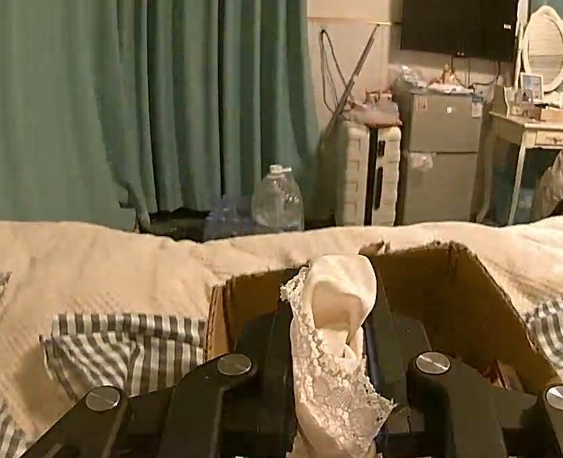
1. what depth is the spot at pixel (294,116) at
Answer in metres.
Estimated at 2.279 metres.
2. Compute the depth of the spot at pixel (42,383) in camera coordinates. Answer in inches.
Somewhere near 15.7 inches.
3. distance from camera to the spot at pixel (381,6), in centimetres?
Looks like 203.3 centimetres.
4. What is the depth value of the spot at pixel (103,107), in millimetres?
Maybe 1838 millimetres.
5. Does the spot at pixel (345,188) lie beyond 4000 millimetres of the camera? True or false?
False.
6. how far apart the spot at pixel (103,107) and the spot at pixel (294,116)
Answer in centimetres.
Roughly 102.1 centimetres in a straight line.
